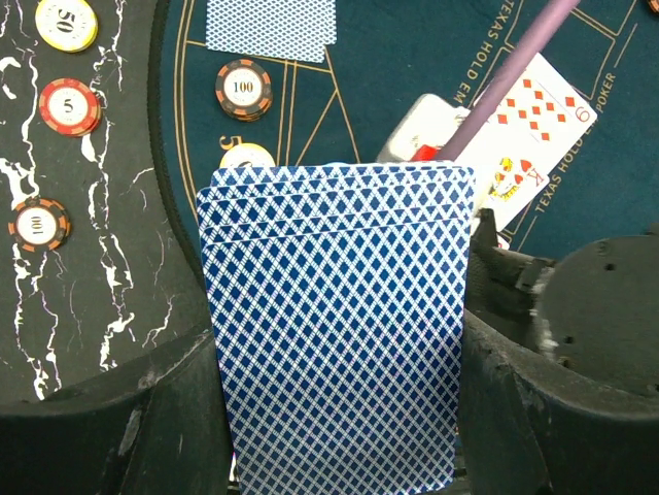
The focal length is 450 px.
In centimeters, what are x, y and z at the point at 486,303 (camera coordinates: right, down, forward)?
(7.9, 2.8, 21.9)

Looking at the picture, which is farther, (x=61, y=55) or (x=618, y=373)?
(x=61, y=55)

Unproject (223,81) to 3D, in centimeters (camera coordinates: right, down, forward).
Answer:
(-7.6, -12.0, 32.8)

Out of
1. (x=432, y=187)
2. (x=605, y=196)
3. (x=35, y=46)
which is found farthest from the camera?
(x=605, y=196)

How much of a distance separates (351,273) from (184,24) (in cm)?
30.3

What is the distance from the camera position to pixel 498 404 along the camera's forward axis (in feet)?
0.281

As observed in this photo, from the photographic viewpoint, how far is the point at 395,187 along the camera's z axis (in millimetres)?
107

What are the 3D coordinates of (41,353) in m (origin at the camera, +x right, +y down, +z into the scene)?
(-0.223, 0.082, 0.356)

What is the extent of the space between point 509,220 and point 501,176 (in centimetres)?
3.6

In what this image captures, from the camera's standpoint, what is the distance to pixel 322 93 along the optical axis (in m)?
0.345

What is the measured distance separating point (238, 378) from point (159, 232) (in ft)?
0.872

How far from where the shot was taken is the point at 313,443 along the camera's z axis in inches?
4.69

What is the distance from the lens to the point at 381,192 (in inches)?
4.21

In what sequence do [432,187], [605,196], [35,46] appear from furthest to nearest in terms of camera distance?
[605,196]
[35,46]
[432,187]

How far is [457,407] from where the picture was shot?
0.123m

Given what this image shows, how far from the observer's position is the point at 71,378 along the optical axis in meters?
0.358

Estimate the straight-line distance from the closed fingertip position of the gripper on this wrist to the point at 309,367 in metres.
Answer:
0.039

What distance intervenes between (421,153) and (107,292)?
0.921 feet

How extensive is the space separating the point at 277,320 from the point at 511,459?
0.194 ft

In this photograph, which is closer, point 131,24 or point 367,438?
point 367,438

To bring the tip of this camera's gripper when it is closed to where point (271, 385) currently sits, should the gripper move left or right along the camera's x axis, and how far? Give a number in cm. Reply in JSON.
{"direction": "left", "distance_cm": 2.1}

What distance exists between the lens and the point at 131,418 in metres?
0.070

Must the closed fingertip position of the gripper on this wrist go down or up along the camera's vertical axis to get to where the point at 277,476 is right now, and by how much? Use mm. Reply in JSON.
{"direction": "down", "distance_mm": 43}

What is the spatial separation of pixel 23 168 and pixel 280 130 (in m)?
0.192

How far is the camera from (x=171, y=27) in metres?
0.333

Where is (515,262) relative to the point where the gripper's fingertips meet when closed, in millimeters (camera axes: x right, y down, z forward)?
(89, -12, 72)

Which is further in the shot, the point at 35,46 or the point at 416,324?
the point at 35,46
